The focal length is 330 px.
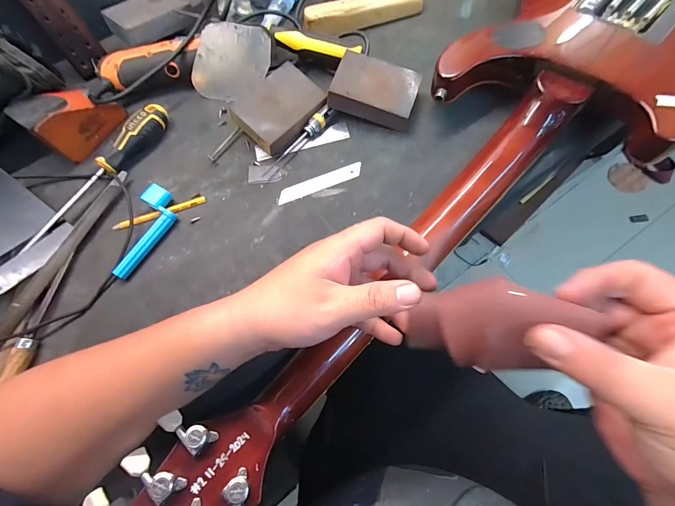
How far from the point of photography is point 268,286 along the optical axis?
23.8 cm

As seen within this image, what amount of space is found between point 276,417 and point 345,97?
350 mm

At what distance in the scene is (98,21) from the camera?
47.9 cm

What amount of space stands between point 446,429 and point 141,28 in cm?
70.6

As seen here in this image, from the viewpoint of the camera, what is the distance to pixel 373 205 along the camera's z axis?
1.214 feet

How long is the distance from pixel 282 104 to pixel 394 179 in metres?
0.169

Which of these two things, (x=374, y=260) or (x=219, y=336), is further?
(x=374, y=260)

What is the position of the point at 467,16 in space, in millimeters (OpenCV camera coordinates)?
(191, -348, 478)

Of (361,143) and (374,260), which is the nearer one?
(374,260)

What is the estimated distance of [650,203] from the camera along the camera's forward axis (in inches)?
44.93

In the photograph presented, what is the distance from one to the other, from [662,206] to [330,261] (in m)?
1.468

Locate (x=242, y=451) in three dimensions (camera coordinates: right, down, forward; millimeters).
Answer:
(-76, 159, 261)

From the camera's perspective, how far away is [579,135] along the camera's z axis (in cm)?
38.1

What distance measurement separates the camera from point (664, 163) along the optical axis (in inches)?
46.44

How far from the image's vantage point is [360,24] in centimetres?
47.7

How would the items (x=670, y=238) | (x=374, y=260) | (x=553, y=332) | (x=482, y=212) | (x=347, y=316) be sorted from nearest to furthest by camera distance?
(x=553, y=332) → (x=347, y=316) → (x=374, y=260) → (x=482, y=212) → (x=670, y=238)

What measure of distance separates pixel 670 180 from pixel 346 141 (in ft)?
4.549

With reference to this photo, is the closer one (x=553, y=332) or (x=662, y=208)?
(x=553, y=332)

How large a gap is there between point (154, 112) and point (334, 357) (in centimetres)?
38.1

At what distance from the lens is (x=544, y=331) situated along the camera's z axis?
0.180 metres

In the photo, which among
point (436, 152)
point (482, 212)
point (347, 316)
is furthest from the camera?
point (436, 152)

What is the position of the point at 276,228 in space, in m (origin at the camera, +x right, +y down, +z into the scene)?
(-0.068, -0.028, 0.367)

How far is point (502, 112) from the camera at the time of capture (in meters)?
0.395
